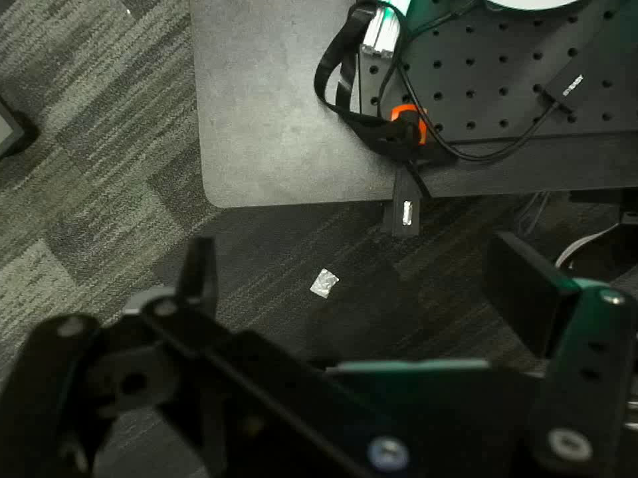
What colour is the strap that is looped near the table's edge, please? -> The looped strap is black.
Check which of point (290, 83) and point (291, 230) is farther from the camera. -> point (291, 230)
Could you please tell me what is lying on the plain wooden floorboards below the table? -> The floor is actually patterned carpet rather than wooden floorboards, and a small, shiny, pale piece of something is lying on it.
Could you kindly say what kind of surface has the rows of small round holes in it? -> It is a dark, flat perforated panel at the top right, on the table.
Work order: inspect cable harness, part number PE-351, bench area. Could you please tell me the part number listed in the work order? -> The part number listed is PE-351.
